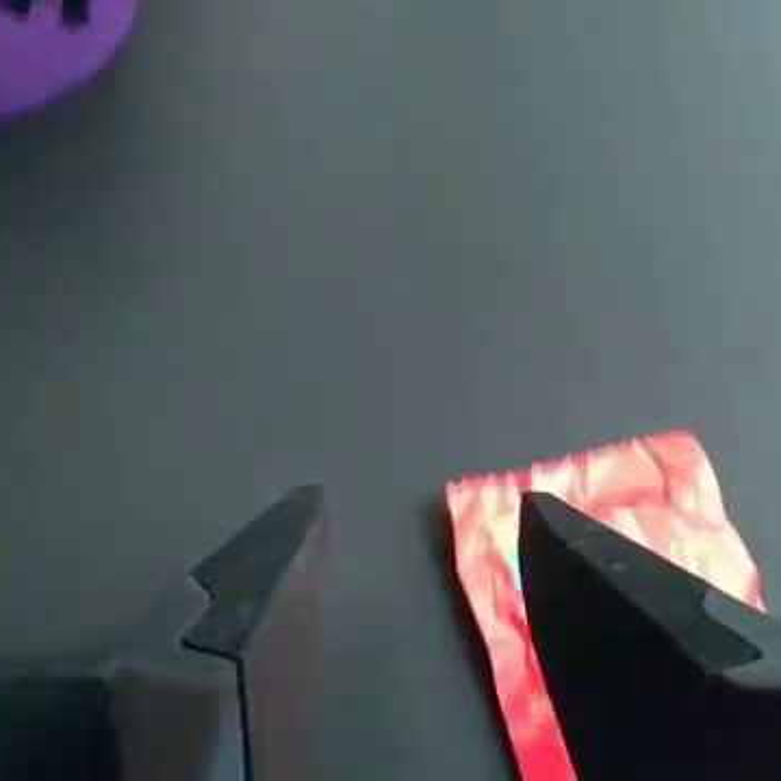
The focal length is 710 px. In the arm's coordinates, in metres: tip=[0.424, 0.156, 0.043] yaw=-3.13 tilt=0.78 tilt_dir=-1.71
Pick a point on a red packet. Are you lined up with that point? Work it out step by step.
Red packet: pixel (641, 484)
Going straight down, the gripper lands at: (381, 566)
Offset right in the image ≈ 0.063 m
Offset up in the image ≈ 0.020 m
Image right, in the arm's axes = (cos(yaw), sin(yaw)) = (cos(-3.13), sin(-3.13)) = (-1.000, -0.012)
Image up, in the arm's axes = (-sin(yaw), cos(yaw)) = (0.012, -1.000)
Move = offset right × image right + offset up × image up = 0.063 × (-1.000, -0.012) + 0.020 × (0.012, -1.000) = (-0.063, -0.021) m
Goal = tip + move = (0.424, 0.156) + (-0.063, -0.021) = (0.361, 0.135) m
Length of the move = √((-0.063)² + (-0.021)²) = 0.066 m
Lined up (within 0.02 m)? 0.066 ≥ 0.02, so no
